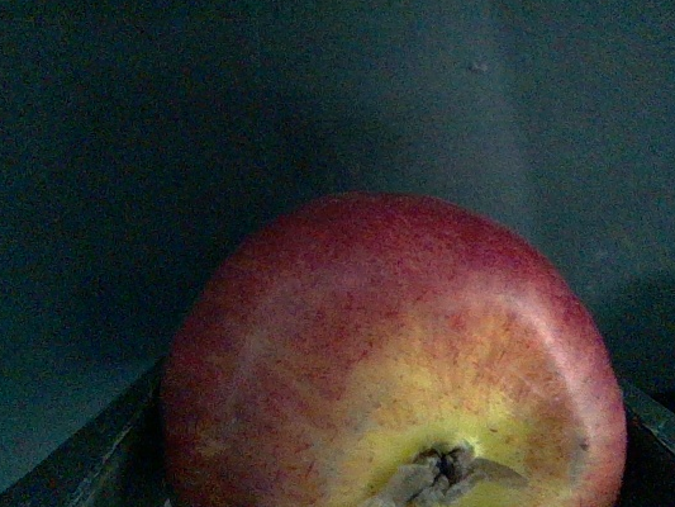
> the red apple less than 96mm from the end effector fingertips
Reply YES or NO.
YES
